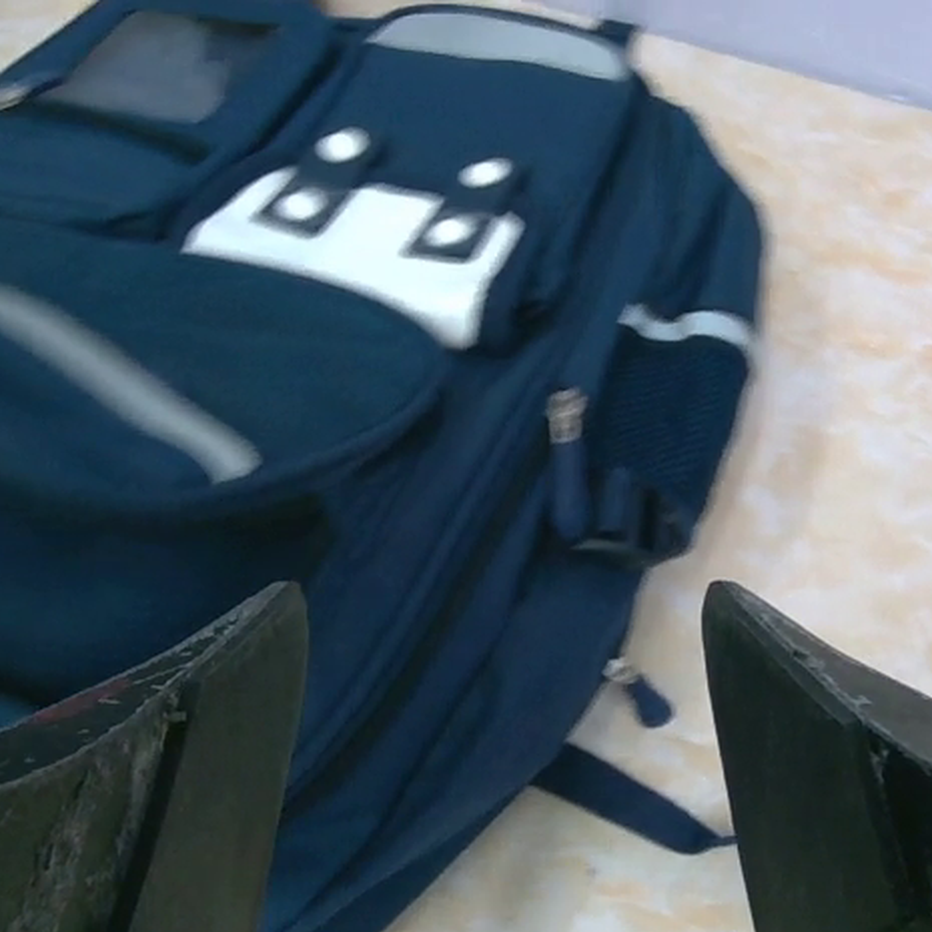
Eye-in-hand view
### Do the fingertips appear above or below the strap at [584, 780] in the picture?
Above

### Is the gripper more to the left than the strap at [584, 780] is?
Yes

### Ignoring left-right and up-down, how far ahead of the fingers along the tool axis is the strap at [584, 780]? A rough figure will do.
0.04 meters

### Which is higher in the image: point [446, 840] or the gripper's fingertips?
The gripper's fingertips

